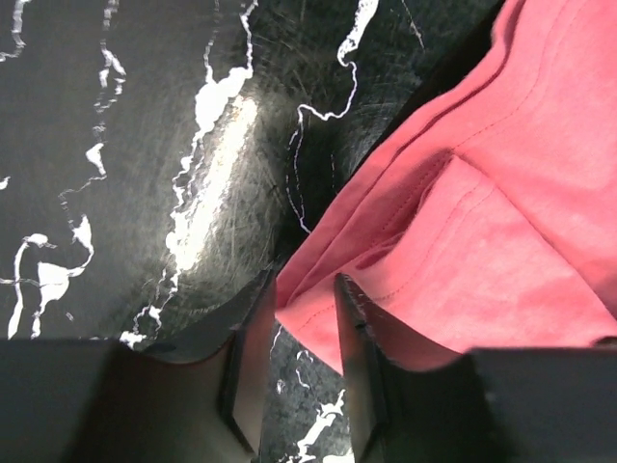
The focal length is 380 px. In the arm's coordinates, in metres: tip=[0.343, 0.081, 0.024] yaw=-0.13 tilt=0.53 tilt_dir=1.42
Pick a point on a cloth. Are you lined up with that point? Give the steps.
Cloth: pixel (474, 226)
Going straight down, the gripper lands at: (305, 279)
Gap right in the image ≈ 0.062 m
Gap up in the image ≈ 0.025 m
Image right, in the arm's axes = (cos(yaw), sin(yaw)) = (cos(-0.13), sin(-0.13)) = (0.992, -0.130)
Image up, in the arm's axes = (-sin(yaw), cos(yaw)) = (0.130, 0.992)
Move = gap right × image right + gap up × image up = 0.062 × (0.992, -0.130) + 0.025 × (0.130, 0.992) = (0.065, 0.017) m
Goal = tip + move = (0.343, 0.081) + (0.065, 0.017) = (0.408, 0.098) m
Distance to move = √(0.065² + 0.017²) = 0.067 m
Lined up (within 0.02 m)? 0.067 ≥ 0.02, so no
